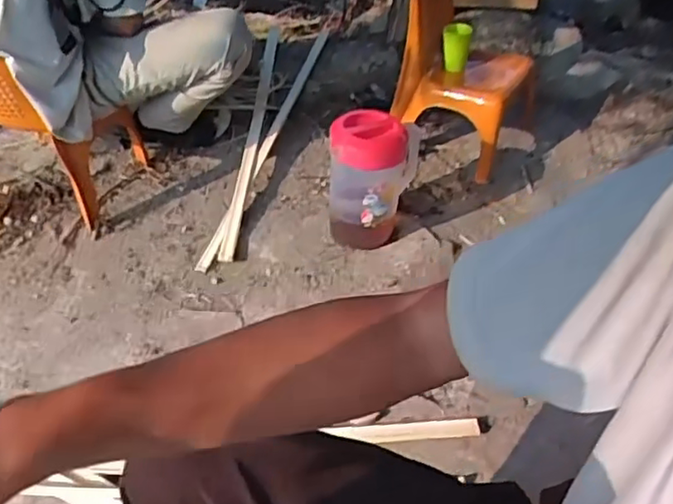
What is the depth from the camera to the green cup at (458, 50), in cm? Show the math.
Opposite edges: (457, 22), (457, 73)
Real size parallel to the image plane ≈ 12.3 cm
Size in pixels = 73 − 22 = 51 px
Focal length ≈ 650 px
Distance = focal length × real size ÷ size in pixels = 650 × 12.3 ÷ 51 = 156.8 cm
